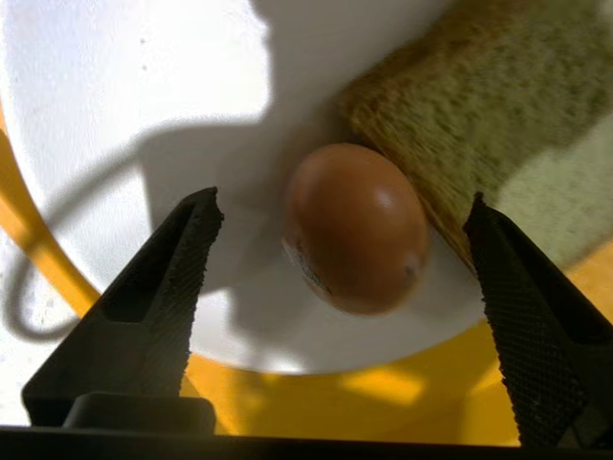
the egg @ (355,227) z-depth - 4 inches
the spot at (424,182)-to-spot at (447,359) depth gap - 4 inches
the spot at (354,36) distance from viewpoint - 4 inches
the spot at (195,215) vs the spot at (233,428) farther - the spot at (233,428)
